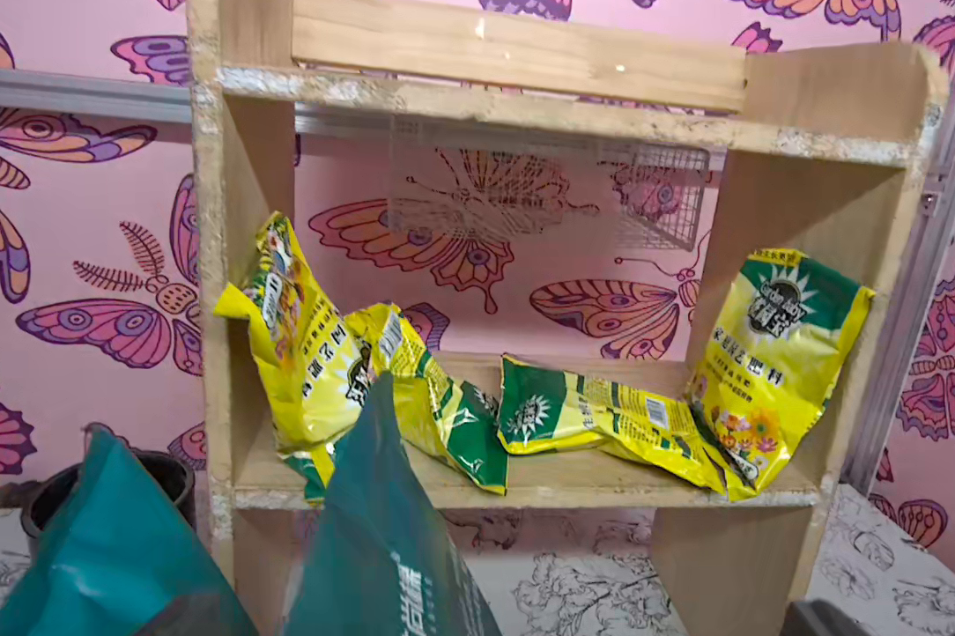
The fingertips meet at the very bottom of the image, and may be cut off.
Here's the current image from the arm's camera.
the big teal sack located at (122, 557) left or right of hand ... left
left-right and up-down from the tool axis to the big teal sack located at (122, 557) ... left: 0.128 m; down: 0.076 m
